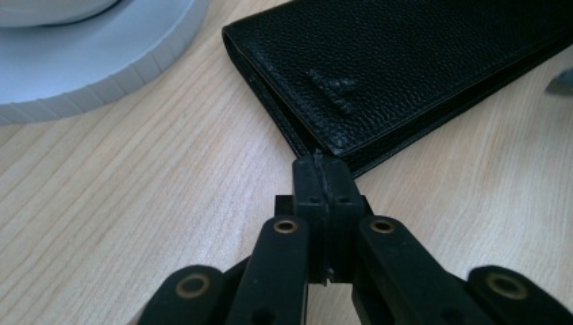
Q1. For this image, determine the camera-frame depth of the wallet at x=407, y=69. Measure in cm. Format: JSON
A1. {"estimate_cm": 12.7}

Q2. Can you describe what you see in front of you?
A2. A black, textured leather-like wallet lies on a light wood-grain surface, just beyond the tips of your black gripper. A pale, round item with a ridged rim is in the upper left, and a small part of a grey object shows at the right edge.

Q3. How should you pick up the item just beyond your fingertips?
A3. Open your fingers and close them gently on its near corner, keeping its layers together as you lift.

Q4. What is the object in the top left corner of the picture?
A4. A round, pale dish or tray with a ridged rim

